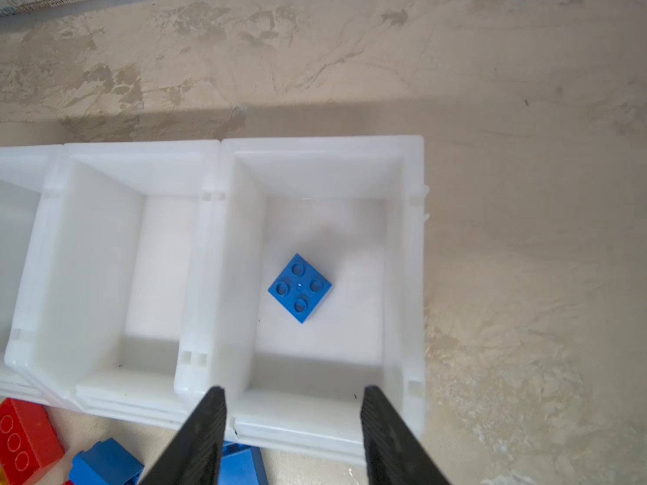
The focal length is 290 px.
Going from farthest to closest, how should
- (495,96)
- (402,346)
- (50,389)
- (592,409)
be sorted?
(495,96)
(592,409)
(50,389)
(402,346)

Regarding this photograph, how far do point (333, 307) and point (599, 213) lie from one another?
0.199 metres

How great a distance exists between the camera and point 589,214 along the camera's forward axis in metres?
0.229

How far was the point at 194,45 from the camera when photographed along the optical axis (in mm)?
291

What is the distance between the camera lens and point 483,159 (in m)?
0.243

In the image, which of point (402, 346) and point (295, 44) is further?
point (295, 44)

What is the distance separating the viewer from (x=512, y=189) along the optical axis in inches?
9.33

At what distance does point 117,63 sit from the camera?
11.75 inches

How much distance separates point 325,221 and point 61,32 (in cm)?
38.6

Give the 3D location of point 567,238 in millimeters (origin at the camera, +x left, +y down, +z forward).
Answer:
(-172, -3, 228)

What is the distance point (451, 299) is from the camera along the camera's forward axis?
22.7 centimetres

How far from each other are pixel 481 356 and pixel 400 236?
11.7 cm

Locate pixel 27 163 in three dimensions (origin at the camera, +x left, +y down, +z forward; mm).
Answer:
(223, -56, 199)

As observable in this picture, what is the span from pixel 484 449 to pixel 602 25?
1.031ft

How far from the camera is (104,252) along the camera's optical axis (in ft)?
0.722

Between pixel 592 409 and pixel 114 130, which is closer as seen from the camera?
pixel 592 409

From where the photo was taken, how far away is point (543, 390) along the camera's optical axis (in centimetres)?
21.3

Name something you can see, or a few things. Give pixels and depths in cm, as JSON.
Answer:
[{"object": "blue square brick", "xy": [299, 287], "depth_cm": 19.7}]
